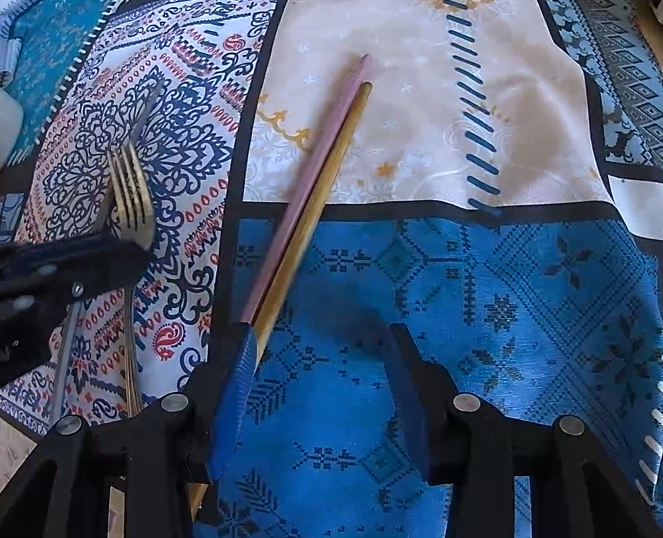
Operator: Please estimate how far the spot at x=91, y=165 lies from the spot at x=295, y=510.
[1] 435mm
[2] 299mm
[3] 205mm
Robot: 3
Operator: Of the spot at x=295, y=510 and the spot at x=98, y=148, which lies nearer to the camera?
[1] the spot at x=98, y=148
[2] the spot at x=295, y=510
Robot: 2
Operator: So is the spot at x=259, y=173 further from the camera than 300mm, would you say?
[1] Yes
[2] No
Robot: 2
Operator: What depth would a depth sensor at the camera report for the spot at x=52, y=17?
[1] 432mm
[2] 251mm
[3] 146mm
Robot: 2
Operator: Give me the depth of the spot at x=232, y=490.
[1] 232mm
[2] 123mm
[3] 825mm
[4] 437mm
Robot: 2
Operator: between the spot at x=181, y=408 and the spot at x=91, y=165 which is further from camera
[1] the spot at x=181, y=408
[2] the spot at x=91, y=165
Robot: 2
